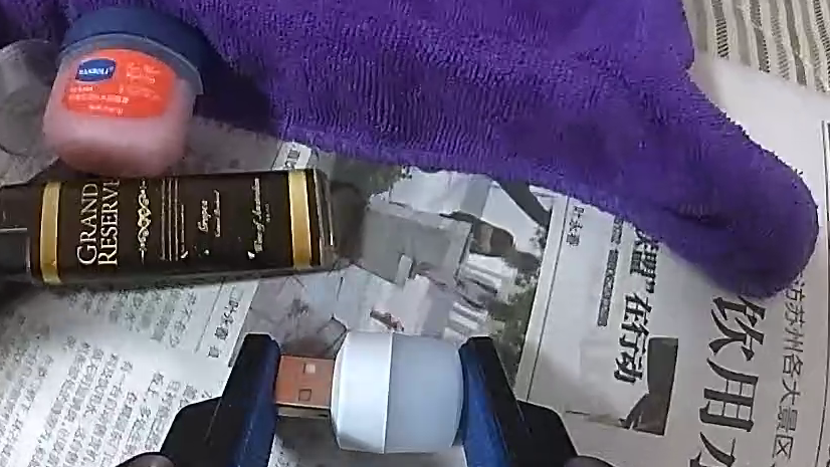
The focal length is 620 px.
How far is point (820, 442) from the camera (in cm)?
11.1
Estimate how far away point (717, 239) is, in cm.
12.4
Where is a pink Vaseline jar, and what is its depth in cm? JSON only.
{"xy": [121, 107], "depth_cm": 12.2}
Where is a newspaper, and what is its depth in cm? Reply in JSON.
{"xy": [707, 369], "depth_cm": 12.3}
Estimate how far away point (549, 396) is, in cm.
12.3
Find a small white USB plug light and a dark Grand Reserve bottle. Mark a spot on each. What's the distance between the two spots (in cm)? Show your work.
Small white USB plug light: pixel (386, 391), depth ≈ 10.4 cm
Dark Grand Reserve bottle: pixel (166, 228), depth ≈ 12.6 cm
Difference in the image plane ≈ 5.3 cm
Depth difference = 12.6 - 10.4 = 2.2 cm
Distance = sqrt(difference in the image plane^2 + depth difference^2) = sqrt(5.3^2 + 2.2^2) = 5.7 cm
